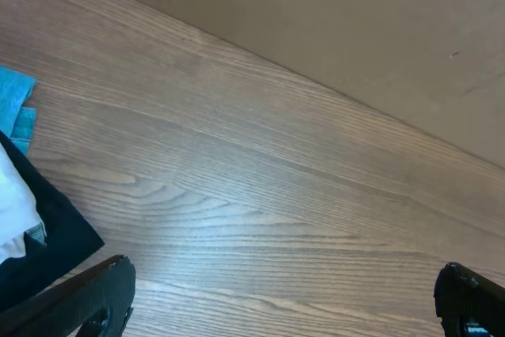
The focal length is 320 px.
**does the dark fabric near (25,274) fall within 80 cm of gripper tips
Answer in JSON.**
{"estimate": true}

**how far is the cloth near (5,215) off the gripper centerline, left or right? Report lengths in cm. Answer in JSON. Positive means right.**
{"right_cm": -24.9}

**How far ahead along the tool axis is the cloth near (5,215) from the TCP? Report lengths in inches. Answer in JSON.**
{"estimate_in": 6.2}

